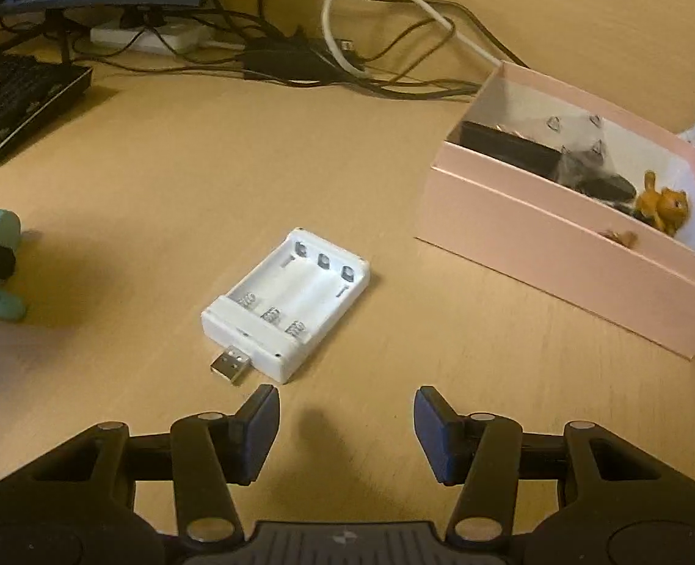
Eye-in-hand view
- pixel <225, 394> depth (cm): 19
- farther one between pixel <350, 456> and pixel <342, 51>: pixel <342, 51>
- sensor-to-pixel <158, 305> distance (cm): 22
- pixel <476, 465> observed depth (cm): 7
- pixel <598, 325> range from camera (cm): 24
